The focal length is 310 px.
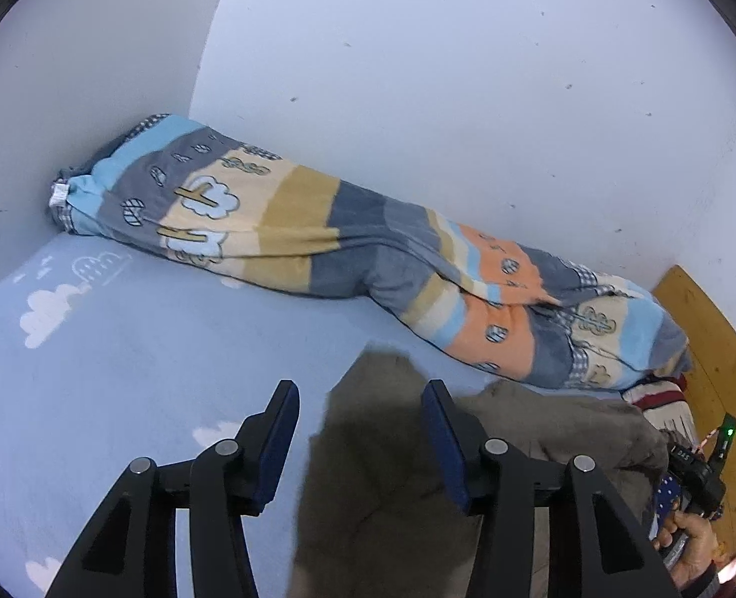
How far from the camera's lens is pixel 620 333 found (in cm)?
56.6

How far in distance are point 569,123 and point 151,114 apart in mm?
1213

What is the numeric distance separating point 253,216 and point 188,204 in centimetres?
12.7

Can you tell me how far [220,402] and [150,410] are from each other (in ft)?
0.300

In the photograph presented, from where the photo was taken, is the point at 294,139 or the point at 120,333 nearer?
the point at 120,333

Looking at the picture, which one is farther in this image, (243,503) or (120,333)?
(120,333)

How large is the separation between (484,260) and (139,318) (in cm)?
64.0

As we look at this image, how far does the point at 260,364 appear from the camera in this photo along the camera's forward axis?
1.287ft

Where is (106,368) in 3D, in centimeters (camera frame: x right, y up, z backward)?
(-33.6, -8.7, -28.2)

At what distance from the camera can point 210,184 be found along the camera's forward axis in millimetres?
493

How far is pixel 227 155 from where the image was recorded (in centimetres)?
59.2

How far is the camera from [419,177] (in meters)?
0.849

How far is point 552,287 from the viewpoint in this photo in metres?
0.623

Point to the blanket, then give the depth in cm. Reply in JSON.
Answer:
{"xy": [314, 233], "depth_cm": 48.0}

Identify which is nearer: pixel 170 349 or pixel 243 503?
pixel 243 503

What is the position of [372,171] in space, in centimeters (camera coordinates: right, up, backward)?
(1.4, 37.4, -85.5)

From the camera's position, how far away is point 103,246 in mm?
423

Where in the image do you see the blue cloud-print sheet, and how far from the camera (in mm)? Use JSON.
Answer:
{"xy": [129, 343], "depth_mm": 326}

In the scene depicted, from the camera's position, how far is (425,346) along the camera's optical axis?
538mm
